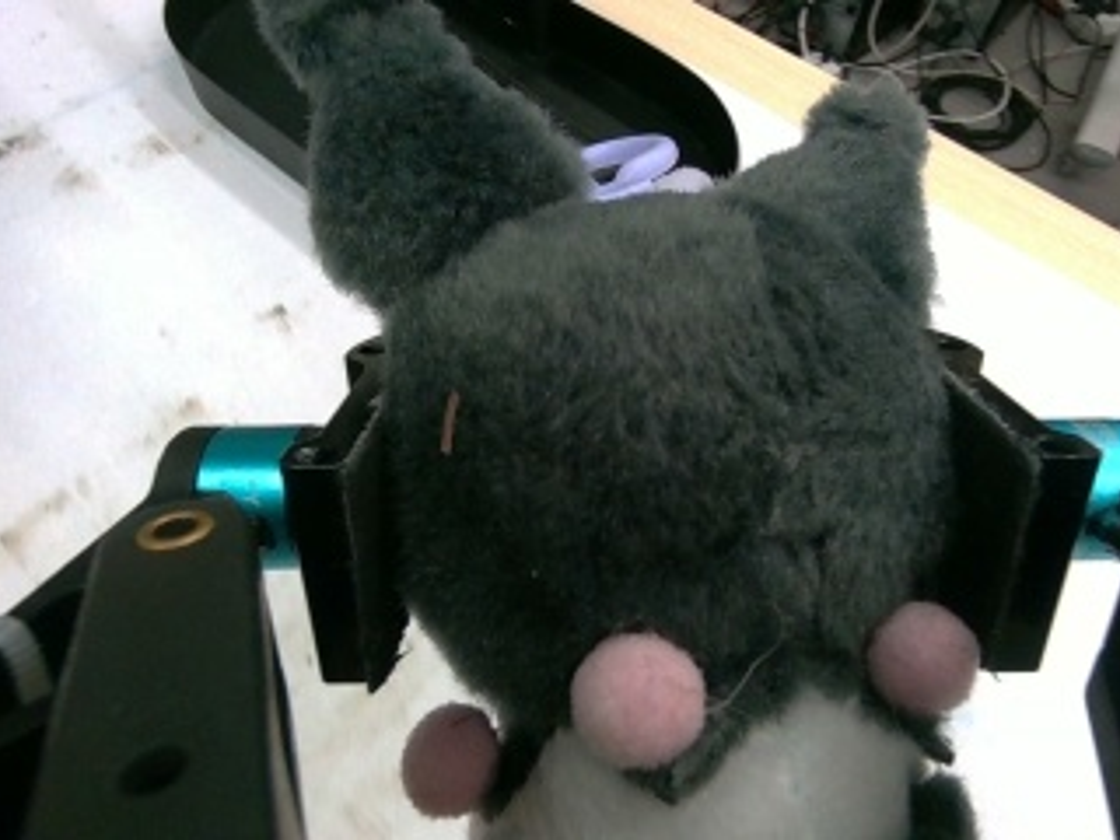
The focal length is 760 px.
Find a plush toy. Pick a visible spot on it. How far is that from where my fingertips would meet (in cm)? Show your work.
Where the fingertips would meet: pixel (654, 463), depth ≈ 11.2 cm
Plush toy: pixel (663, 418), depth ≈ 7.4 cm
Ahead = object depth - fingertip depth = 7.4 - 11.2 = -3.8 cm
Right of the fingertips ≈ -0.2 cm
Down from the fingertips ≈ -0.7 cm
Distance = √(ahead² + right² + down²) = √((-3.8)² + (-0.2)² + (-0.7)²) = 3.9 cm
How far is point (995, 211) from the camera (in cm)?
35.4
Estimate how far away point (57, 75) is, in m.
0.37
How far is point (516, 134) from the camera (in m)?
0.09
